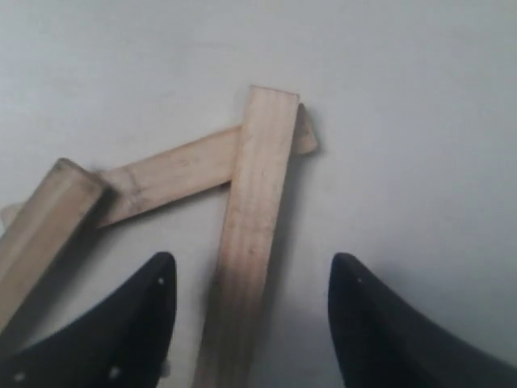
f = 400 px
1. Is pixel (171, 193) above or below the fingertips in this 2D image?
above
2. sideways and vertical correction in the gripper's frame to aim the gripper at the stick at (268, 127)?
right by 5 mm and up by 40 mm
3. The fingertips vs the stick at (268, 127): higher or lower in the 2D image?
lower
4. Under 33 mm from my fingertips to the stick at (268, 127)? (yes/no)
no
